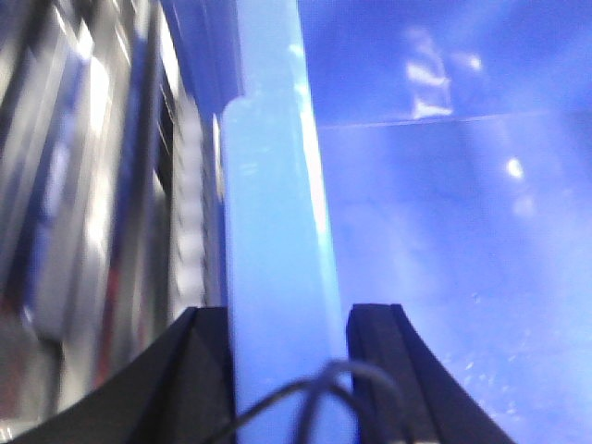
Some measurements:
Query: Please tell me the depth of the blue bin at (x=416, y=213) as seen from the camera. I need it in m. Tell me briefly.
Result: From the viewpoint of this photo, the blue bin at (x=416, y=213) is 0.295 m away.
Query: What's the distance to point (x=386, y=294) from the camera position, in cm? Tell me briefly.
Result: The range from the camera to point (x=386, y=294) is 27.0 cm.
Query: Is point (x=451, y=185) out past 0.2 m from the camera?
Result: Yes
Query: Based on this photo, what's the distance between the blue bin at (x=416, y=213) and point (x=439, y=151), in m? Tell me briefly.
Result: From the blue bin at (x=416, y=213) to point (x=439, y=151) it is 0.051 m.
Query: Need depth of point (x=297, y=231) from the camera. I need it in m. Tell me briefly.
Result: The estimated depth of point (x=297, y=231) from the camera is 0.099 m.
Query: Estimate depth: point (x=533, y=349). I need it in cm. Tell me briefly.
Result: From the viewpoint of this photo, point (x=533, y=349) is 26.5 cm away.
